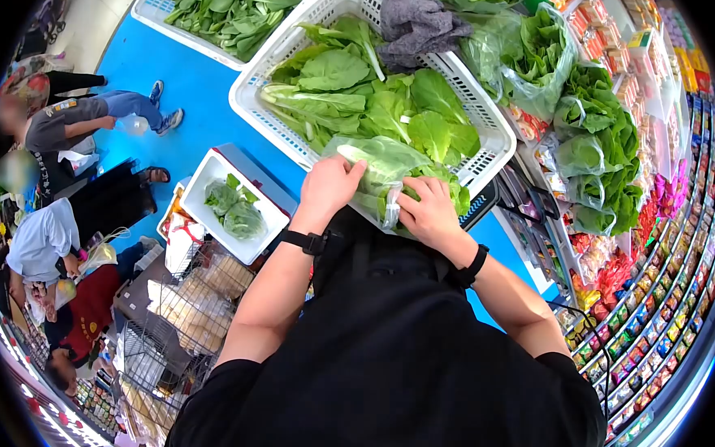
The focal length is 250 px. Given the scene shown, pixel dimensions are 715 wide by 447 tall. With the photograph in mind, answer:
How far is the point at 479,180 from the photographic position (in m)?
0.581

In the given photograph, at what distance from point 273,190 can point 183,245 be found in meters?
0.671

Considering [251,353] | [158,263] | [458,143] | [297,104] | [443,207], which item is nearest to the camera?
[251,353]

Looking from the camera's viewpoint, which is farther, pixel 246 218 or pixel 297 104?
pixel 246 218

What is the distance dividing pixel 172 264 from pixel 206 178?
609 mm

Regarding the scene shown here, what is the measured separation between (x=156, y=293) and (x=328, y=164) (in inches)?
40.49

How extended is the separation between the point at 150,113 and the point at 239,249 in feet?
3.472

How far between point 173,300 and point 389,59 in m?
1.182

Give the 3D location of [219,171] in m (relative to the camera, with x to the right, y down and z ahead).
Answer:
(-0.770, -0.287, 1.219)

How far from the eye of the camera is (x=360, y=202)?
50.4 centimetres

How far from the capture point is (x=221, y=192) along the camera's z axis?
1.239 m

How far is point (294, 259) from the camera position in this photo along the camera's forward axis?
0.390 m

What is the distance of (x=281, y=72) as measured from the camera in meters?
0.561

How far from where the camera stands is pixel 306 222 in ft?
1.338

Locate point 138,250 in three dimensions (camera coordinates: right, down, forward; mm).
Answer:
(-1819, 239, 1460)

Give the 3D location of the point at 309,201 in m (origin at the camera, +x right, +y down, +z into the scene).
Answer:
(-0.082, -0.037, 0.416)

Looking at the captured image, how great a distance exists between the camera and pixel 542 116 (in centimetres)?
48.3

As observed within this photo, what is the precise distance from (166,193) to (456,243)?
1919mm

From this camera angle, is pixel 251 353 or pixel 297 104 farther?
pixel 297 104

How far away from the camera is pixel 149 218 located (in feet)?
4.872

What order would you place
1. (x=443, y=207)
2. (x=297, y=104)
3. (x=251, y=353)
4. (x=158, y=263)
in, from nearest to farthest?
(x=251, y=353) < (x=443, y=207) < (x=297, y=104) < (x=158, y=263)

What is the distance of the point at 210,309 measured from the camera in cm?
92.9

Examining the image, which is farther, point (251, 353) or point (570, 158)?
point (570, 158)
